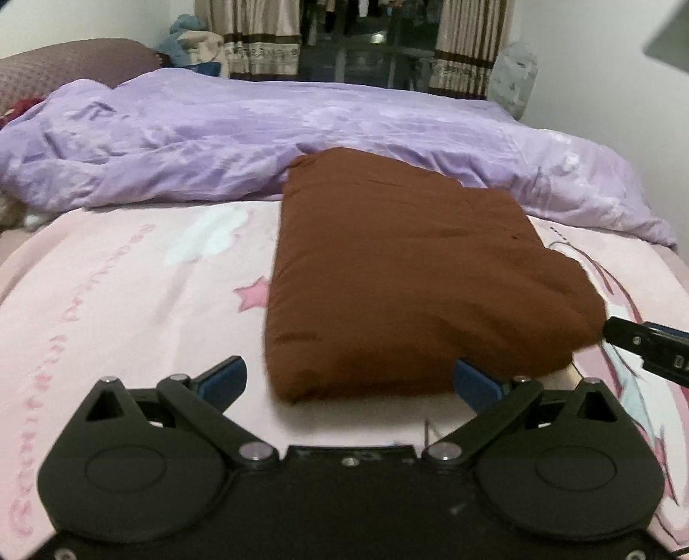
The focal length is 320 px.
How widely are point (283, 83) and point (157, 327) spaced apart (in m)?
1.656

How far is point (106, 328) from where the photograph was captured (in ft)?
0.866

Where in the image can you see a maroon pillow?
[65, 65]

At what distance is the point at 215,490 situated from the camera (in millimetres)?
44

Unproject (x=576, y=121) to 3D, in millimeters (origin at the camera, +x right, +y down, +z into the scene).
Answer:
(1420, -994, 1468)

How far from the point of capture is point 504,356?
8.27 inches

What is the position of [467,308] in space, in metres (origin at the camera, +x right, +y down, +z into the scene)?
(0.078, 0.020, 0.208)

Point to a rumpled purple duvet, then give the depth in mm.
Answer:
[259, 129], 623 mm

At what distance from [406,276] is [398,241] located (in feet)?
0.114

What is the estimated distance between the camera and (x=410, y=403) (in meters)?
0.246

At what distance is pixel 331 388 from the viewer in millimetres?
223

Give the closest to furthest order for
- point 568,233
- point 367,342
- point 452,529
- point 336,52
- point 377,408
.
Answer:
point 452,529, point 367,342, point 377,408, point 568,233, point 336,52

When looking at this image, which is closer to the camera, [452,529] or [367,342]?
[452,529]

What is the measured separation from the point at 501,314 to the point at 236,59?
237.7 cm

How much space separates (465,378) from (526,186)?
540 millimetres

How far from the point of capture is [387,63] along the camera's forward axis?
280.0 centimetres

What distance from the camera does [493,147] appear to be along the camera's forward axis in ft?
2.085

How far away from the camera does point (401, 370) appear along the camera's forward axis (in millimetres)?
208

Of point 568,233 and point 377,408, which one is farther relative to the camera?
point 568,233

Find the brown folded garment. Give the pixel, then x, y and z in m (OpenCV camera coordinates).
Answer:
[401, 276], at (0.034, -0.002, 0.224)
